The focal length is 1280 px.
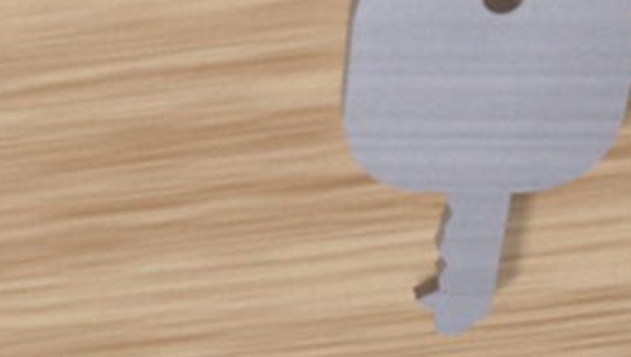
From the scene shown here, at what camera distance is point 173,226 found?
135 mm

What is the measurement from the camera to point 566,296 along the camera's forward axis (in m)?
0.145

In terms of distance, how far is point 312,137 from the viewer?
13.1 cm

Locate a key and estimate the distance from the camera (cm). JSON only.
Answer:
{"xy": [485, 82], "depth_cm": 12.5}

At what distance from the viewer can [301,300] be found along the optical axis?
142mm

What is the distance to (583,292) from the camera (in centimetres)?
14.5

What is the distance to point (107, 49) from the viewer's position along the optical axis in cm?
12.2
